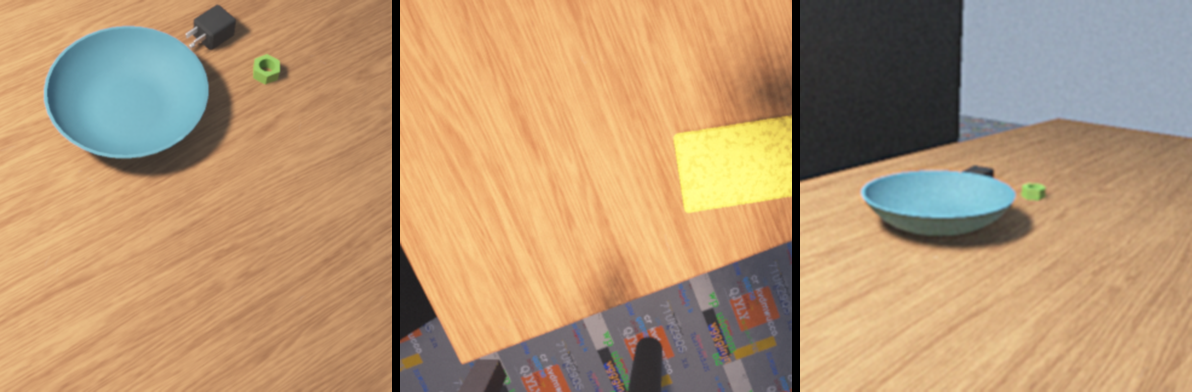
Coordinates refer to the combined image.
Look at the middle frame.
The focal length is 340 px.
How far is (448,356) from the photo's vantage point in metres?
1.231

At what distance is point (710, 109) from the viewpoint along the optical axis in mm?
251

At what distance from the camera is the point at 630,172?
0.268 metres

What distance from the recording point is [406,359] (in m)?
1.262

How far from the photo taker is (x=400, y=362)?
1267mm

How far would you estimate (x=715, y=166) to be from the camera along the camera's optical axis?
22.9 cm

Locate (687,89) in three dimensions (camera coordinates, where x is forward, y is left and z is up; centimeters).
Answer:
(25.4, -7.1, 8.0)

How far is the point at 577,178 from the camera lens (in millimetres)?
277

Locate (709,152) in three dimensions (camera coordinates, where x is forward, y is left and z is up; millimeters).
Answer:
(229, -81, 31)

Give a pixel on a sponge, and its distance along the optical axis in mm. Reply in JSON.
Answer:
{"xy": [739, 164], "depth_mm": 225}

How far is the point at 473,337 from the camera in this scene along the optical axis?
306mm
